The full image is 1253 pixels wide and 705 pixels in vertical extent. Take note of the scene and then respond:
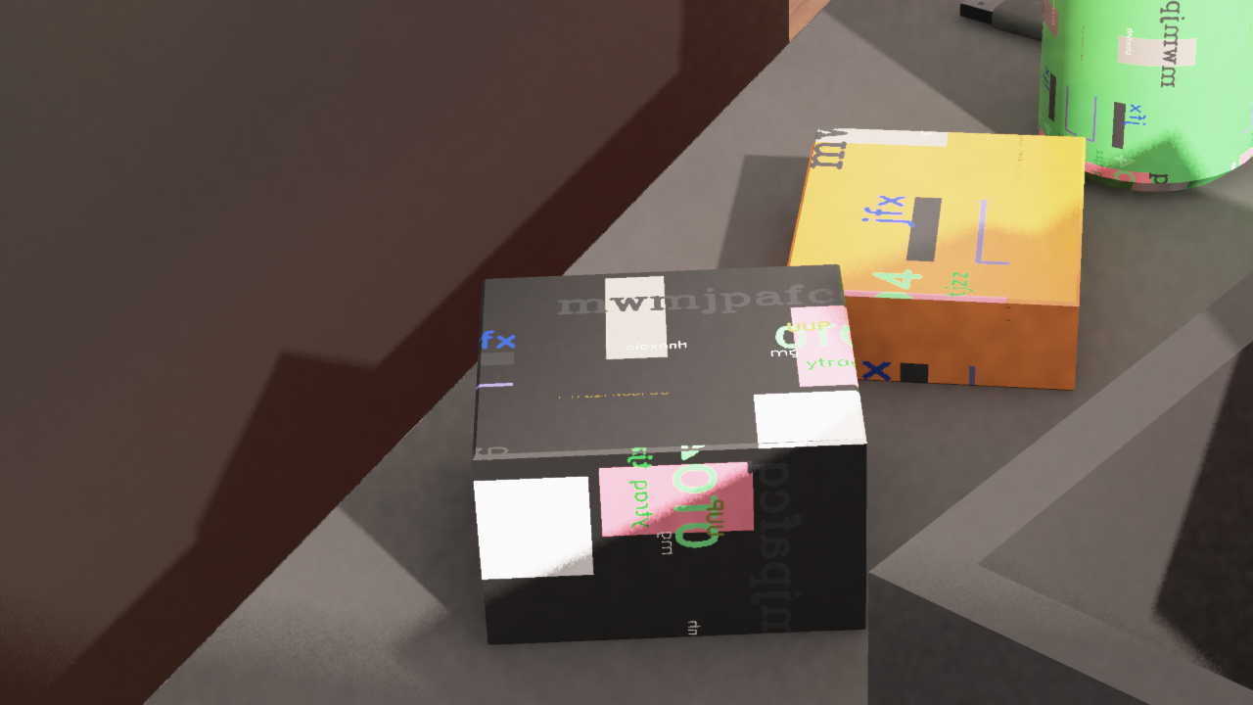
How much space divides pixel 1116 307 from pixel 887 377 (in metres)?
0.070

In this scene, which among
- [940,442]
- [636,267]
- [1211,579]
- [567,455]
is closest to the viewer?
[1211,579]

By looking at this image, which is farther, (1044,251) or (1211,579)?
(1044,251)

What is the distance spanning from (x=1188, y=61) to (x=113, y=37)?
284 mm

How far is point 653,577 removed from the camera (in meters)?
0.612

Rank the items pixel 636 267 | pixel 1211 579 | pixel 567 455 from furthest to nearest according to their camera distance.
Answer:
pixel 636 267 > pixel 567 455 > pixel 1211 579

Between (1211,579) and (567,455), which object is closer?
(1211,579)

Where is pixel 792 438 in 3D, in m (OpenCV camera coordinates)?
(0.035, 0.018, 0.595)

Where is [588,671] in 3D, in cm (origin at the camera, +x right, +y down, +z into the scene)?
(-0.8, 7.0, 61.4)

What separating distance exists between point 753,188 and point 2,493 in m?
0.232

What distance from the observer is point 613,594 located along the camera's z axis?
615 mm

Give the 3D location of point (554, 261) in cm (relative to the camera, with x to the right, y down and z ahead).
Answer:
(-2.4, -3.0, 93.4)

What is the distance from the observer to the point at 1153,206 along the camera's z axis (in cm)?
77.3

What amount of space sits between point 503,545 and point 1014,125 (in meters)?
0.273

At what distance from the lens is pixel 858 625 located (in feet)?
2.034

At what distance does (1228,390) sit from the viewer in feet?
1.617

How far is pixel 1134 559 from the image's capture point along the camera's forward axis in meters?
0.487

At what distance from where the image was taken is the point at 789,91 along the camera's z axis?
84.0cm

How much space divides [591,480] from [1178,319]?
0.199 m

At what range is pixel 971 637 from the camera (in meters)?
0.433

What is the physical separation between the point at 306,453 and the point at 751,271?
0.205m

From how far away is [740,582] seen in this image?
0.613m
